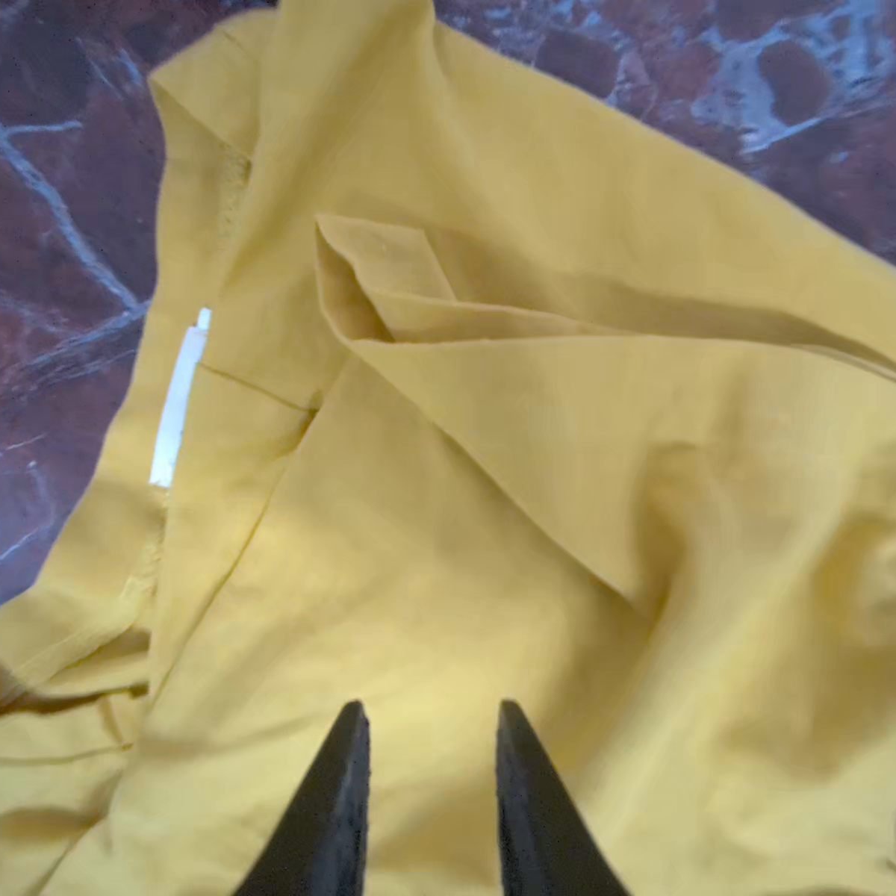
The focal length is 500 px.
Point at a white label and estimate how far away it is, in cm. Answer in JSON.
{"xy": [175, 405], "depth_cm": 13.0}
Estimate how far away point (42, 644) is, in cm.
13.6
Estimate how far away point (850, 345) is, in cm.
12.6
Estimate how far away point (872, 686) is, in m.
0.125
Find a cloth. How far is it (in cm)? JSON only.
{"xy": [604, 455], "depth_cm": 12.1}
